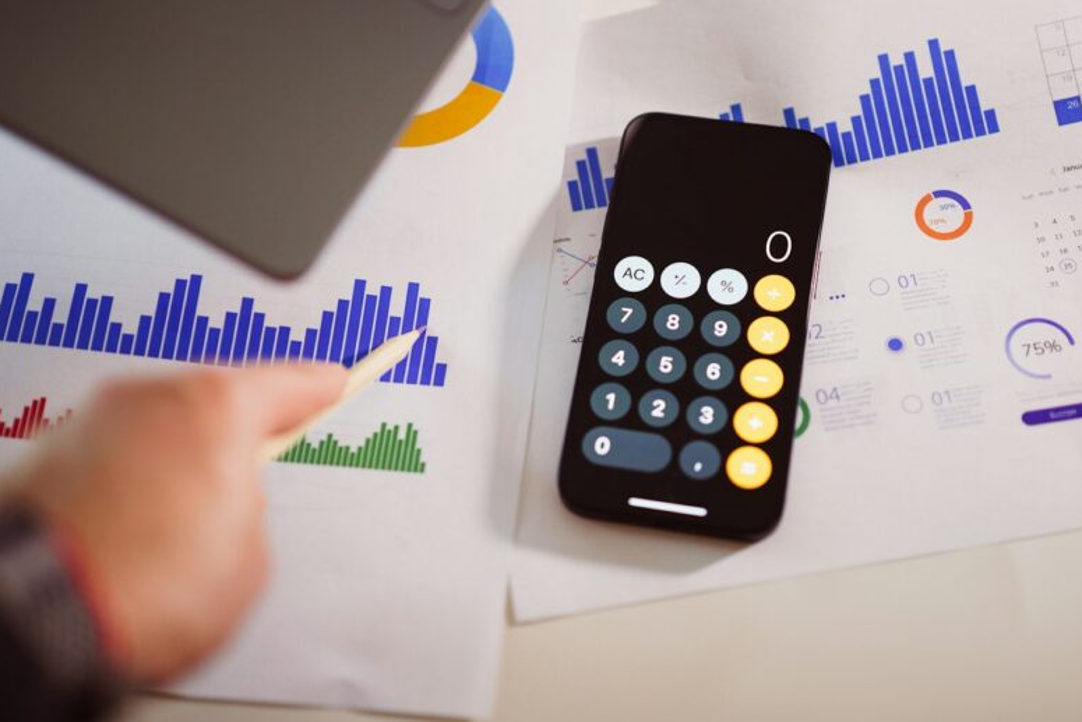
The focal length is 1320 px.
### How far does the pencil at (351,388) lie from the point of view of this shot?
411 mm

